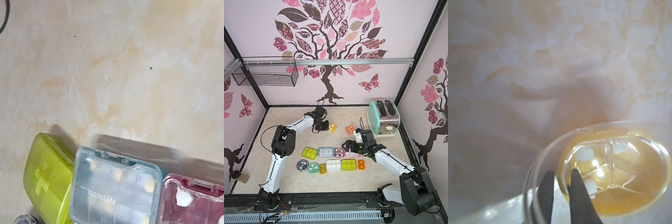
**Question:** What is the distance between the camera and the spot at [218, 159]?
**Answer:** 0.194 meters

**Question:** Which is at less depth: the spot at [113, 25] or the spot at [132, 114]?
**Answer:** the spot at [132, 114]

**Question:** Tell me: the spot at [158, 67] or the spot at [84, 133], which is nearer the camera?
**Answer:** the spot at [158, 67]

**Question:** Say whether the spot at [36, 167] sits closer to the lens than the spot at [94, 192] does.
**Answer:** nope

